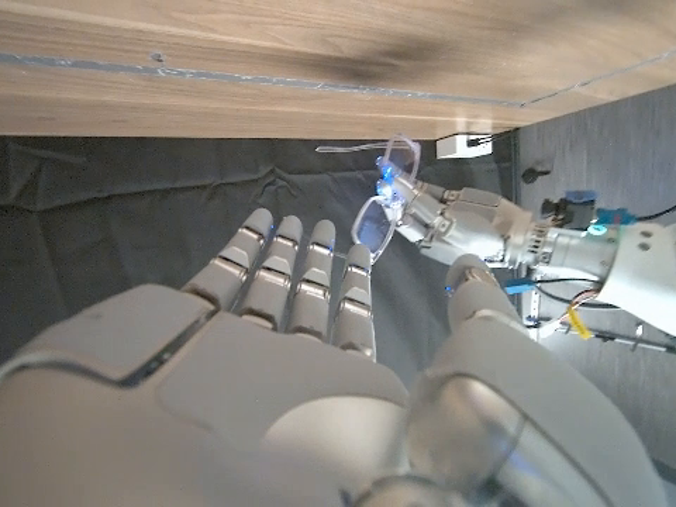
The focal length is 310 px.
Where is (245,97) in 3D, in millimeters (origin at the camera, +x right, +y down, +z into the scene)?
(-122, -189, 416)

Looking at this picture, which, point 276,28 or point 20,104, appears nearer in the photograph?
point 276,28

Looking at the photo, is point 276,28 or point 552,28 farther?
point 552,28

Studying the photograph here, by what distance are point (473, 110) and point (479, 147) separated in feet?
0.856

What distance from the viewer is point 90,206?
505mm

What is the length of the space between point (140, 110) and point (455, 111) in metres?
0.535

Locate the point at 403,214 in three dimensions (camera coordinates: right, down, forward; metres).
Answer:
(0.077, -0.042, 0.372)

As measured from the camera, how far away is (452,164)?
902 millimetres

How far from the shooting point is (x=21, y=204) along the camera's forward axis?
468 mm

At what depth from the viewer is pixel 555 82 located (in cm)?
51.0

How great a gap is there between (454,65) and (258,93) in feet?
0.811

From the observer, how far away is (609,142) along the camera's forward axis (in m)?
1.566

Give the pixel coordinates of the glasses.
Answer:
[385,197]

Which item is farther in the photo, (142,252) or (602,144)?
(602,144)

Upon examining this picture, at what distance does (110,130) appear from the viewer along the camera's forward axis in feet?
1.525

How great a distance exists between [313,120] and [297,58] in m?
0.220

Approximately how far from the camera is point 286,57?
12.72 inches

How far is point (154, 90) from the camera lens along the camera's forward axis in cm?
35.9
